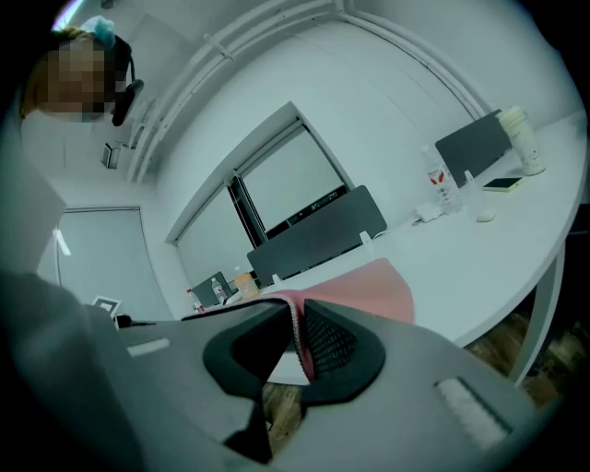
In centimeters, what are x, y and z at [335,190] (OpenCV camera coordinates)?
(24.6, -28.8, 88.5)

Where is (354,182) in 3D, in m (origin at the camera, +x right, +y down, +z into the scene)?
(0.287, -0.263, 0.657)

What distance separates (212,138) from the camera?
39.11 inches

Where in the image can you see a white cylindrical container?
(521, 139)

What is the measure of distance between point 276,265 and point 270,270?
0.06 metres

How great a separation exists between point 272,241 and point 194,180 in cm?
106.3

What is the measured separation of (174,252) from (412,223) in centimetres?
233.1

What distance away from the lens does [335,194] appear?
89.5 centimetres

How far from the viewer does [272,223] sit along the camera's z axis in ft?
3.47

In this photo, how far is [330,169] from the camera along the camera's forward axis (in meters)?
0.88

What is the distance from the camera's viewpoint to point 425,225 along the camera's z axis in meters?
0.37

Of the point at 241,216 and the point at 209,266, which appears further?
the point at 209,266

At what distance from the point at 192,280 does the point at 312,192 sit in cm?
176.2

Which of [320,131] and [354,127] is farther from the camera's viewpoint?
[320,131]

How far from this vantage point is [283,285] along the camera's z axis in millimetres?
686

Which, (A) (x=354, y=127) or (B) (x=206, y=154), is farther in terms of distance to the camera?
(B) (x=206, y=154)

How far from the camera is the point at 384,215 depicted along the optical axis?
62.0 centimetres

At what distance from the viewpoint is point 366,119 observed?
597 mm
